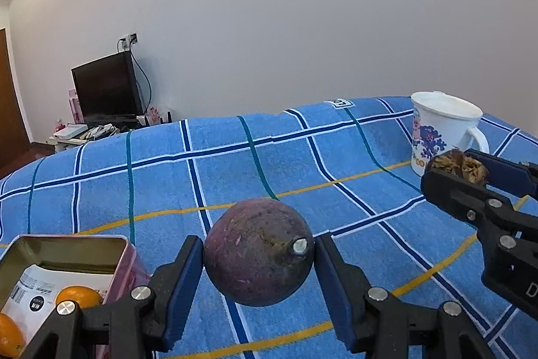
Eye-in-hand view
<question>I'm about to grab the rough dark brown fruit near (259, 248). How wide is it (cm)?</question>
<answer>4.8</answer>
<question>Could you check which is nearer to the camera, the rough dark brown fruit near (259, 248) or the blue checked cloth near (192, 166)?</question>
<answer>rough dark brown fruit</answer>
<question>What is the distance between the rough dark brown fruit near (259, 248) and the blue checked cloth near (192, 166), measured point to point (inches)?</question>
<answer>8.9</answer>
